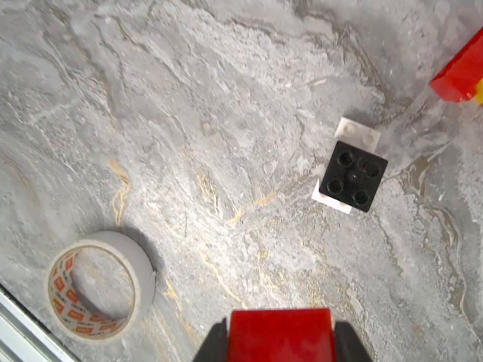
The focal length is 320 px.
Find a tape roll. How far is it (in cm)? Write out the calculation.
Position in the image: (83, 322)
Endpoints: (51, 313), (150, 261)
Size in the image = √((150 - 51)² + (313 - 261)²) = 112 px
Physical size ≈ 9.5 cm
Depth = focal length · physical size / size in the image = 320 · 9.5 / 112 = 27.1 cm
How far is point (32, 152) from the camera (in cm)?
29.3
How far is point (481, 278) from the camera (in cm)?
25.7
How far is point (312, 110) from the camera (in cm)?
26.1
